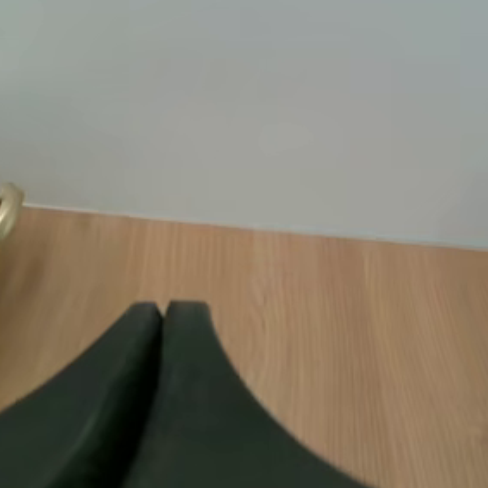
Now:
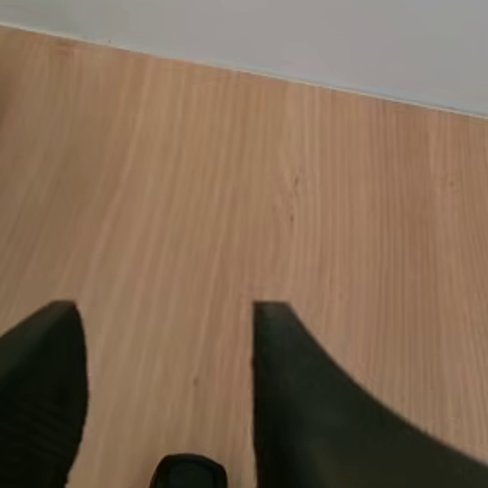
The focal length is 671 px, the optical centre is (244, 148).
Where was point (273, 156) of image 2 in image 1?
[246, 282]
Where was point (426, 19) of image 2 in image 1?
[345, 172]
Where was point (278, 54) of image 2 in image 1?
[244, 209]
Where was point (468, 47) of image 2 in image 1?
[379, 189]
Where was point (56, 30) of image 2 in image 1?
[78, 207]
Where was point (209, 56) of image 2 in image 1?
[193, 216]
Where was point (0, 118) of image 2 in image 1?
[42, 271]
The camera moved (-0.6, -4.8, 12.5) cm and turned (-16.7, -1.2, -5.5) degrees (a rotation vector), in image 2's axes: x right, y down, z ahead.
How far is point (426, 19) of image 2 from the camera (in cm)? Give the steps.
Match in image 1: (345, 172)
Lens distortion: small
Without the rotation = (345, 172) rotated by (16.7, 1.2, 5.5) degrees = (370, -17)
Parallax in x = 370 - 426 = -56 px
Pixels from centre = 370 - 244 = 126 px
Depth = (focal length × move right - pixels from centre × move ahead) / parallax = (671 × (-0.6) - 126 × 12.5) / (-56) = (-402.6 - 1575) / (-56) = -1977.6 / (-56) = 35.3 cm
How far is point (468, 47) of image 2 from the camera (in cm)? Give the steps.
Match in image 1: (379, 189)
Lens distortion: small
Without the rotation = (379, 189) rotated by (16.7, 1.2, 5.5) degrees = (402, 5)
Parallax in x = 402 - 468 = -66 px
Pixels from centre = 402 - 244 = 158 px
Depth = (focal length × move right - pixels from centre × move ahead) / parallax = (671 × (-0.6) - 158 × 12.5) / (-66) = (-402.6 - 1975) / (-66) = -2377.6 / (-66) = 36.0 cm
